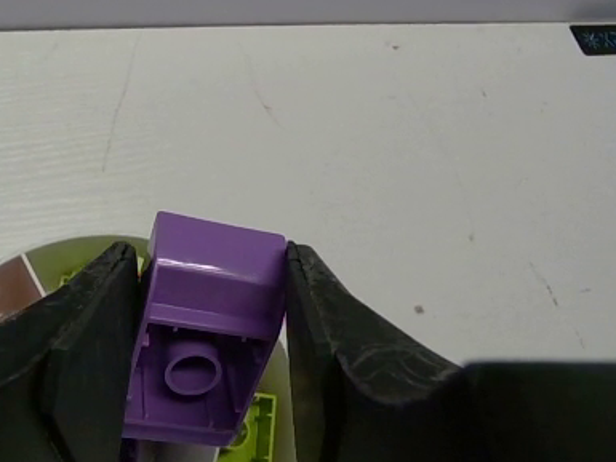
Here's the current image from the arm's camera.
| sensor-to-pixel (215, 245) distance | 13.9 cm |
| the purple lego at pixel (210, 317) compared to pixel (418, 382), nearer | pixel (418, 382) |
| pixel (613, 7) camera range | 59.8 cm |
| Euclidean pixel (418, 382)–the purple lego at pixel (210, 317) | 7.2 cm |
| pixel (586, 427) distance from viewpoint | 3.4 cm |
| Distance (pixel (215, 245), pixel (586, 427)) | 11.1 cm |
